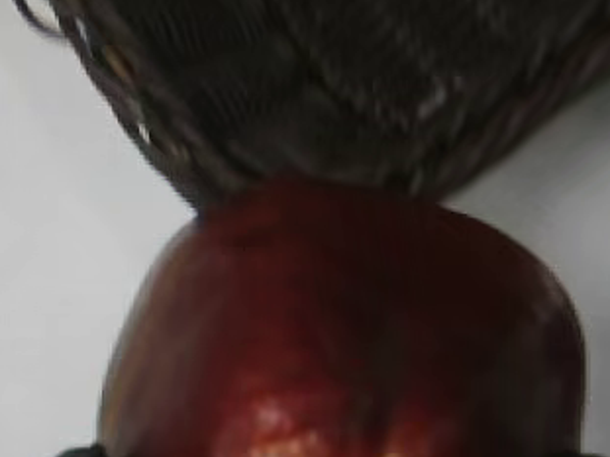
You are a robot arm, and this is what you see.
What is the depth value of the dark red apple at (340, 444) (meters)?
0.104 meters

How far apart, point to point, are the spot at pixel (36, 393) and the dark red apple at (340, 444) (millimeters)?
263 millimeters

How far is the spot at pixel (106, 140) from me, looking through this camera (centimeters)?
33.7 centimeters

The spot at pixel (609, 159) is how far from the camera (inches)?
11.9 inches

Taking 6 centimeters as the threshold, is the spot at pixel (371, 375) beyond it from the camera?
Yes

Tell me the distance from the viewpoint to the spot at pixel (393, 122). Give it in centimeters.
30.3 centimeters

